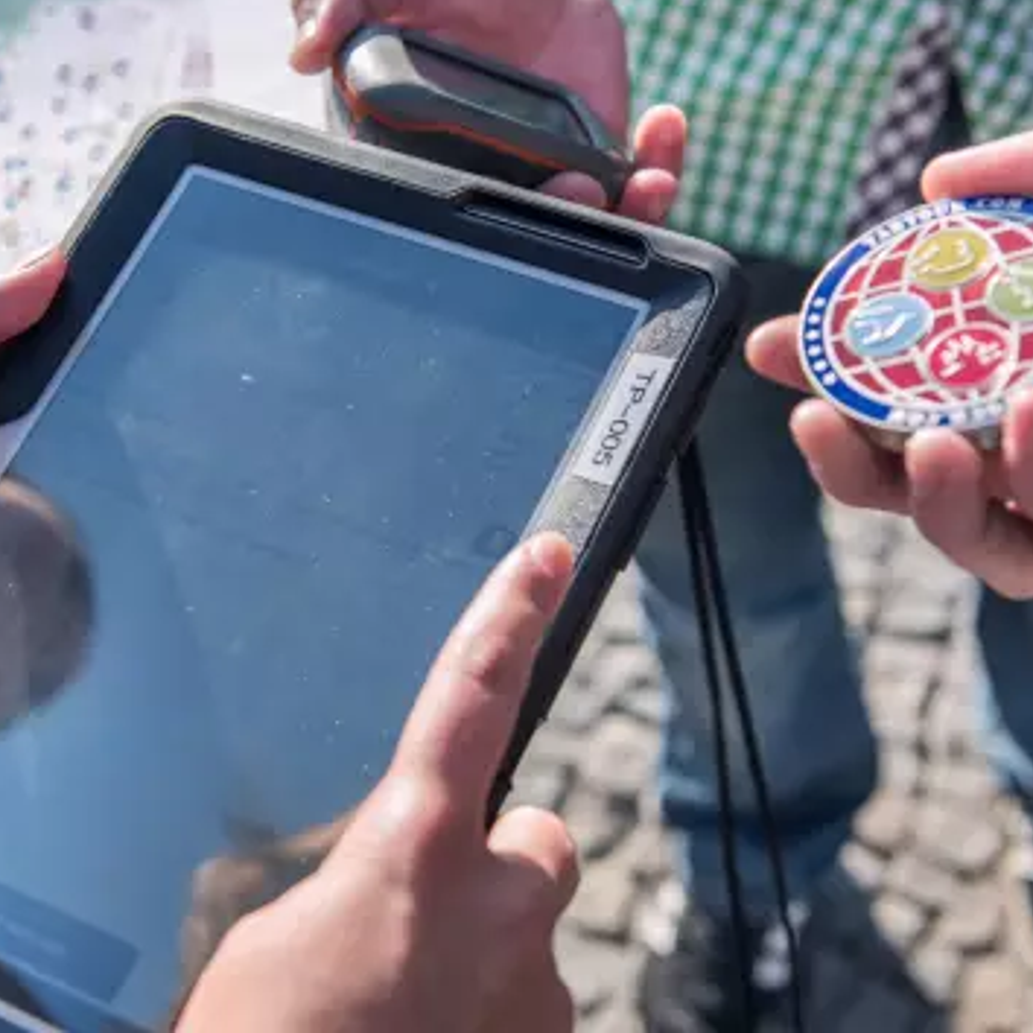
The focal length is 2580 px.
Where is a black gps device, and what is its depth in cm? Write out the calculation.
Position in the image: (471, 112)
Edges: (334, 65), (628, 164)
Size in pixels = sqrt((628 - 334)^2 + (164 - 65)^2) = 310 px
True size: about 8.1 cm
Distance = focal length * true size / size in pixels = 2580 * 8.1 / 310 = 67.4 cm
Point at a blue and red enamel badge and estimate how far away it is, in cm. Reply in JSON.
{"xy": [964, 316], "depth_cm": 65.9}
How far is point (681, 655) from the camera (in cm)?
87.7
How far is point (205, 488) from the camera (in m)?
0.619
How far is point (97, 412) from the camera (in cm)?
63.2
